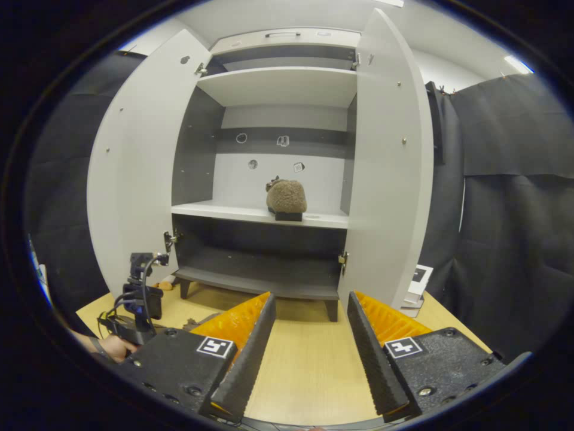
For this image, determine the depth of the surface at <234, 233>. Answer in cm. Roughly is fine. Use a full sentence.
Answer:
The image puts the surface at <234, 233> at a depth of 73 centimeters.
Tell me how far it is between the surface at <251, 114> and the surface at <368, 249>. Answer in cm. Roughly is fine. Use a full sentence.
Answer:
The distance separating the surface at <251, 114> and the surface at <368, 249> is roughly 71 centimeters.
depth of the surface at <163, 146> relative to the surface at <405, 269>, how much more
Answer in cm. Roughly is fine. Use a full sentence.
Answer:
With the surface at <405, 269> set to zero depth, the surface at <163, 146> sits at 23 centimeters.
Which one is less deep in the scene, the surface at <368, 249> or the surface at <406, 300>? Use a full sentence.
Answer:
Of the two, the surface at <368, 249> and the surface at <406, 300>, the one nearest the camera is the surface at <368, 249>.
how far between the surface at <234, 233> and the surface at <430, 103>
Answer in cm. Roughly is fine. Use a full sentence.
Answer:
Between the surface at <234, 233> and the surface at <430, 103>, the distance is 137 centimeters.
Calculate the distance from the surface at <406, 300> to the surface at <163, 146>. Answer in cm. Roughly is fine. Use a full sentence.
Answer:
In the real scene, the surface at <406, 300> and the surface at <163, 146> are separated by 85 centimeters, point to point.
